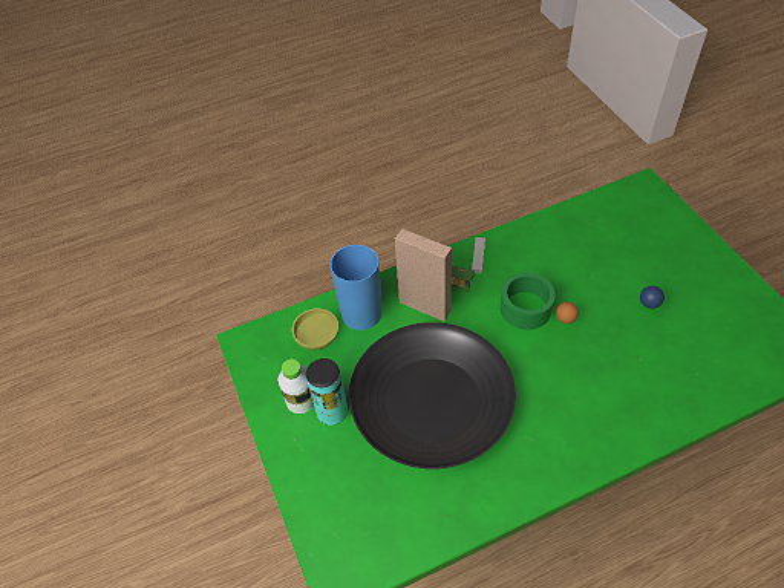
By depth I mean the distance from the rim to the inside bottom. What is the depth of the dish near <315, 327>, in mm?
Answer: approx. 14 mm
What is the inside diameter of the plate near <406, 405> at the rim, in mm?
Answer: approx. 271 mm
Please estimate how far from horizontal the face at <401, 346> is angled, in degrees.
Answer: approx. 27 deg
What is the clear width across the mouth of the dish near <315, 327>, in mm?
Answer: approx. 79 mm
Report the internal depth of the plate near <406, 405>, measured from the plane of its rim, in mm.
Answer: approx. 31 mm
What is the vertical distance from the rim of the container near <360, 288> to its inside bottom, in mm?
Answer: approx. 143 mm
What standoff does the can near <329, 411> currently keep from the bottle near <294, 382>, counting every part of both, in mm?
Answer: approx. 8 mm
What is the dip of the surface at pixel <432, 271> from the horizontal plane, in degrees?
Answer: approx. 90 deg
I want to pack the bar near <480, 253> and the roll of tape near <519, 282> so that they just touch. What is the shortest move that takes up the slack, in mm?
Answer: approx. 68 mm
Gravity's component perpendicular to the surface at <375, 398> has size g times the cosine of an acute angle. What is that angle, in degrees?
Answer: approx. 23 deg
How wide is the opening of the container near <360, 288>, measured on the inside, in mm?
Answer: approx. 80 mm
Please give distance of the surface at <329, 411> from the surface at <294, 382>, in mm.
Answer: approx. 74 mm
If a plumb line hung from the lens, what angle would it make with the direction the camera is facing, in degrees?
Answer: approx. 37 deg
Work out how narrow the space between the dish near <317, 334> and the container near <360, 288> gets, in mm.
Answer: approx. 11 mm
